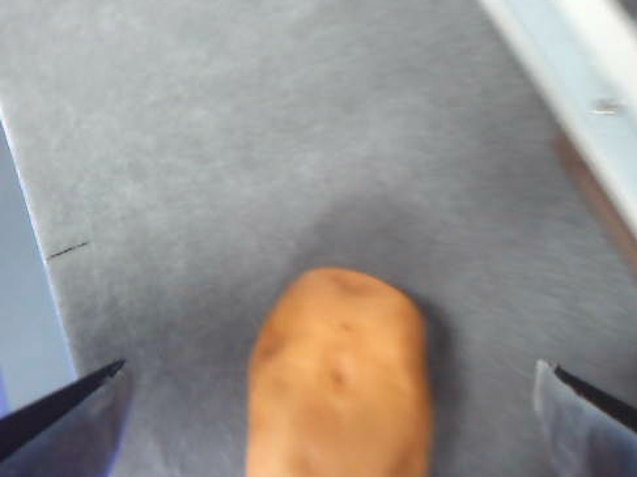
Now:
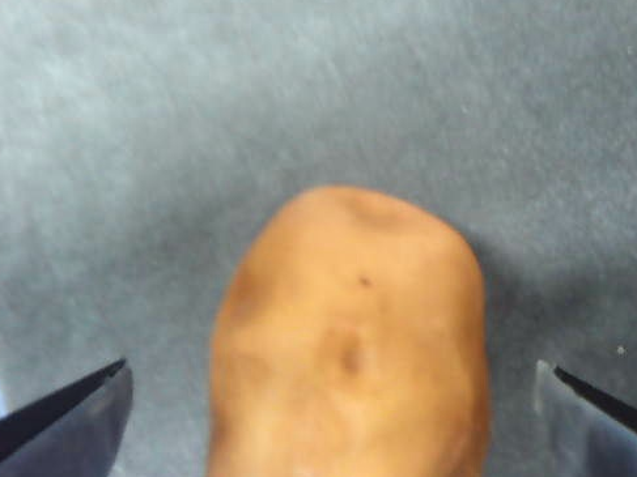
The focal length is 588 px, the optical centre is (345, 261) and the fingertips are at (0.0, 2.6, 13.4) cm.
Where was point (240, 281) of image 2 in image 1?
[266, 330]
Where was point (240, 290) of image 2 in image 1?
[267, 335]
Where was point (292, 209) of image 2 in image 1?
[299, 282]
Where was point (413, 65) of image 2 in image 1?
[378, 184]
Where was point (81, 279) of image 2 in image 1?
[148, 335]
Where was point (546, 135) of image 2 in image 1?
[468, 229]
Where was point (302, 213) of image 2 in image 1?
[306, 285]
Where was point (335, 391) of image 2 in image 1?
[329, 397]
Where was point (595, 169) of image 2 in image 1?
[502, 251]
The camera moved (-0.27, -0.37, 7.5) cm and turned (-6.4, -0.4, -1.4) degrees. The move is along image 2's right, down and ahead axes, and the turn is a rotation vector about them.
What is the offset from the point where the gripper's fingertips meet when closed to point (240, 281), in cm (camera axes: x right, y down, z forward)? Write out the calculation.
In image 1: (266, 330)
Lens distortion: small
With the camera's turn undone = (266, 330) rotated by (6.4, 0.4, 1.4) degrees = (270, 262)
Shift in x = 270 - 240 = 30 px
Pixels from centre = 270 - 345 = -75 px
Depth = (focal length * move right - pixels from centre * move ahead) / shift = (588 * (-0.27) - (-75) * 7.5) / 30 = (-158.76 - (-562.5)) / 30 = 403.74 / 30 = 13.5 cm
Right of the camera = (x - centre x) * depth / focal length = (240 - 345) * 13.5 / 588 = -2.4 cm
Down from the camera = (y - centre y) * depth / focal length = (281 - 261) * 13.5 / 588 = 0.5 cm
From the fingertips = (right, down, depth) - fingertips = (-2.4, 0.5, 13.5) - (0.0, 2.6, 13.4) = (-2.4, -2.1, 0.1) cm
Between the fingers? no
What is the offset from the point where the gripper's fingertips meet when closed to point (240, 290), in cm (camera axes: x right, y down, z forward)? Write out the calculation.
In image 1: (267, 335)
Lens distortion: small
With the camera's turn undone = (267, 335) rotated by (6.4, 0.4, 1.4) degrees = (271, 267)
Shift in x = 271 - 240 = 31 px
Pixels from centre = 271 - 345 = -74 px
Depth = (focal length * move right - pixels from centre * move ahead) / shift = (588 * (-0.27) - (-74) * 7.5) / 31 = (-158.76 - (-555)) / 31 = 396.24 / 31 = 12.8 cm
Right of the camera = (x - centre x) * depth / focal length = (240 - 345) * 12.8 / 588 = -2.3 cm
Down from the camera = (y - centre y) * depth / focal length = (290 - 261) * 12.8 / 588 = 0.6 cm
From the fingertips = (right, down, depth) - fingertips = (-2.3, 0.6, 12.8) - (0.0, 2.6, 13.4) = (-2.3, -2.0, -0.6) cm
Between the fingers? no
